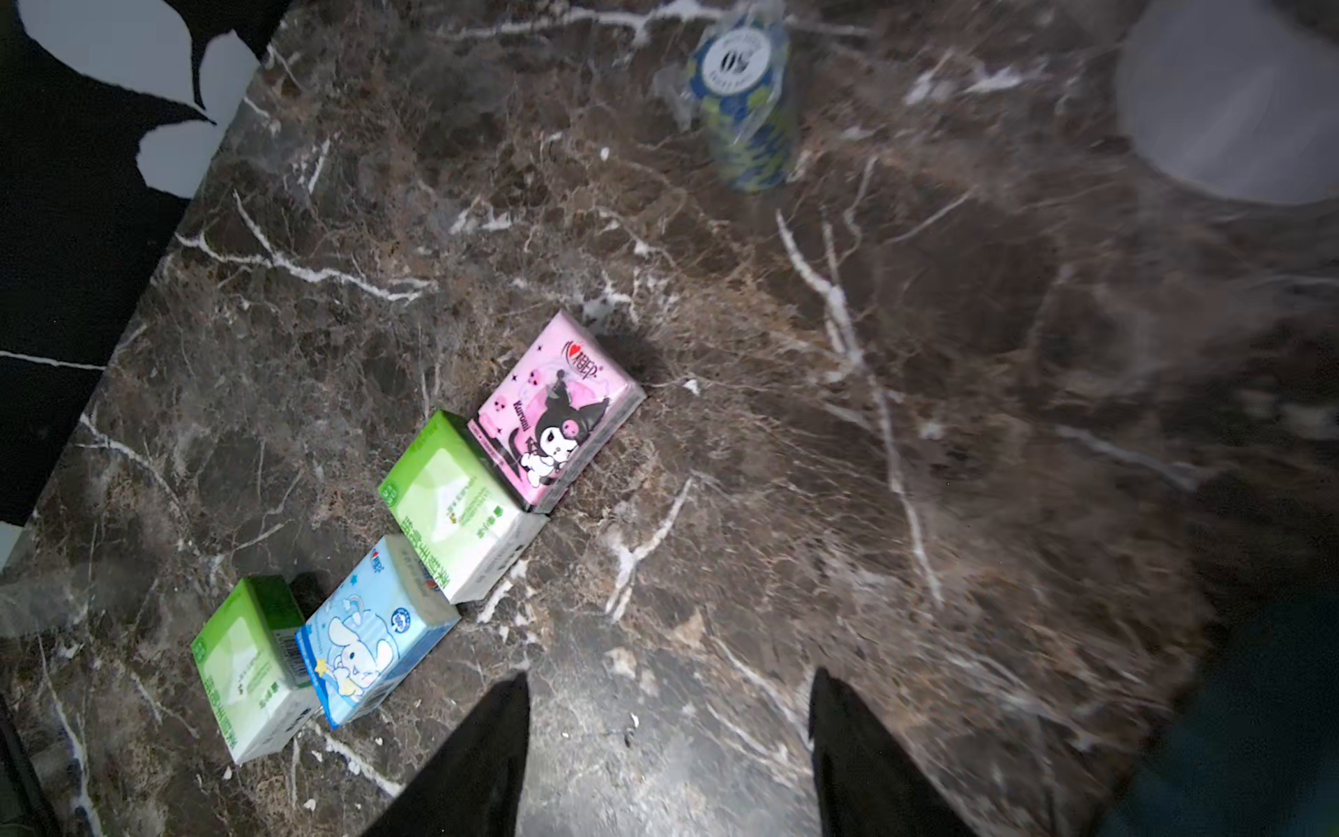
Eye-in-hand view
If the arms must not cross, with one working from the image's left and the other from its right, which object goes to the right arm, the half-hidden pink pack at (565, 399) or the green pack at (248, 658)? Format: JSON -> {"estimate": "the half-hidden pink pack"}
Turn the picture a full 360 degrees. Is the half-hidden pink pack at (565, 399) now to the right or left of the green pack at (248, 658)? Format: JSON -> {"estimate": "right"}
